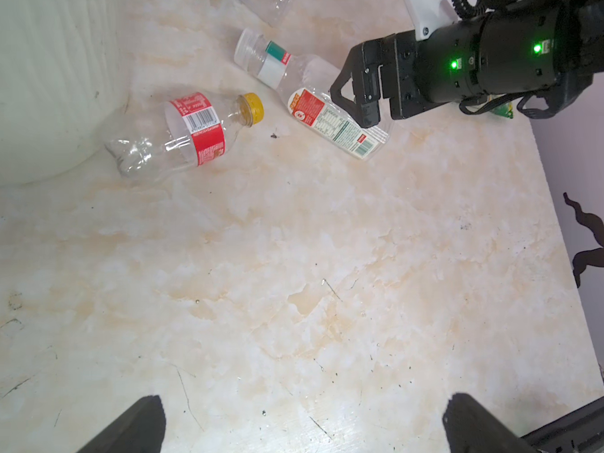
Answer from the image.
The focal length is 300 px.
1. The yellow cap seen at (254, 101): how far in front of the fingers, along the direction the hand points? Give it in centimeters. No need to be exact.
Looks like 30 centimeters.
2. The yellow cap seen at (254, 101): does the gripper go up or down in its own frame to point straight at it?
Shift up.
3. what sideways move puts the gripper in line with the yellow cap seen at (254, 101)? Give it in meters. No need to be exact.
0.05 meters left, roughly.
